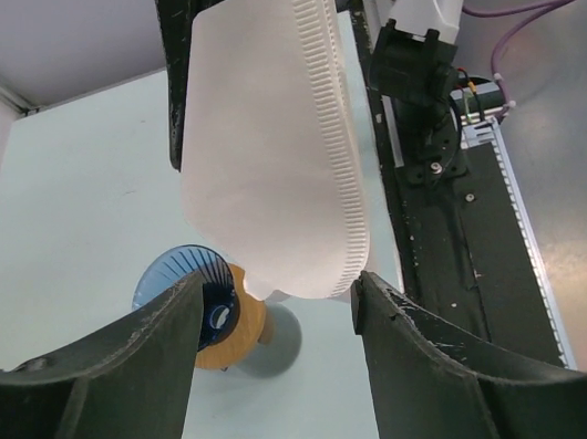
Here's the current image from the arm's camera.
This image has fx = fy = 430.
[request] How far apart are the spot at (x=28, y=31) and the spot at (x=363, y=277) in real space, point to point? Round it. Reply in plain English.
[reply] The 3D distance between the spot at (x=28, y=31) and the spot at (x=363, y=277) comes to 88 centimeters.
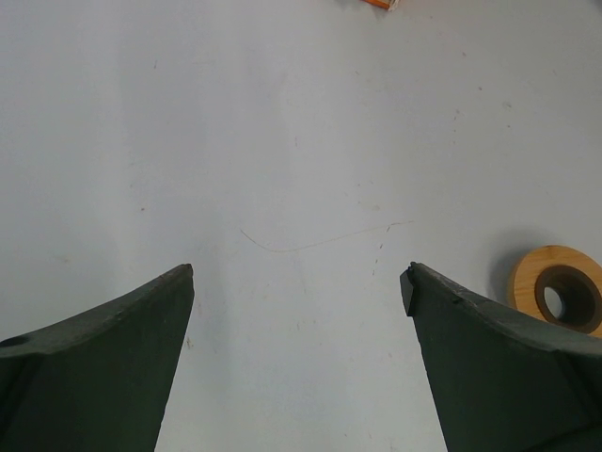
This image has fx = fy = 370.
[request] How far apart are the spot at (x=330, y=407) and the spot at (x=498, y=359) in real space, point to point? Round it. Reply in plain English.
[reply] The 3D distance between the spot at (x=330, y=407) and the spot at (x=498, y=359) comes to 24 centimeters.
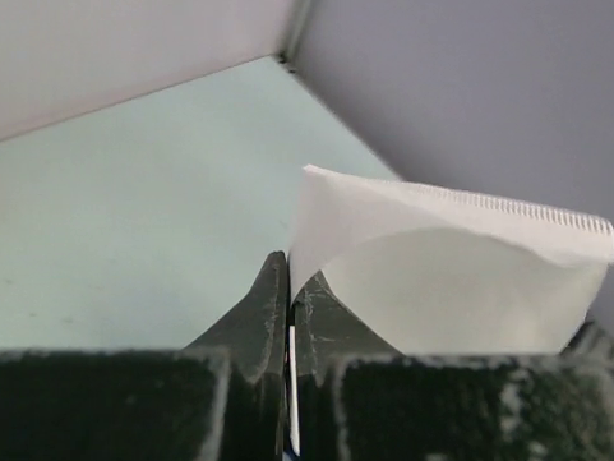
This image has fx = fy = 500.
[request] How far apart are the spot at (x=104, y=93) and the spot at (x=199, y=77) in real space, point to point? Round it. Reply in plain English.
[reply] The 3D distance between the spot at (x=104, y=93) and the spot at (x=199, y=77) comes to 18 centimeters.
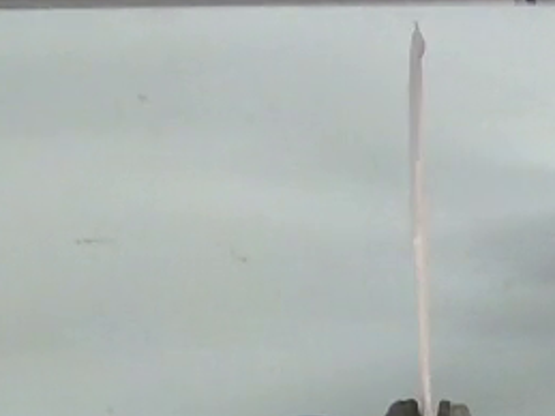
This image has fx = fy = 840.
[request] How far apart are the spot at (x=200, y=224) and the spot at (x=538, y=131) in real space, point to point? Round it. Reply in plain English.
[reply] The 3D distance between the spot at (x=200, y=224) and the spot at (x=538, y=131) comes to 27 centimeters.
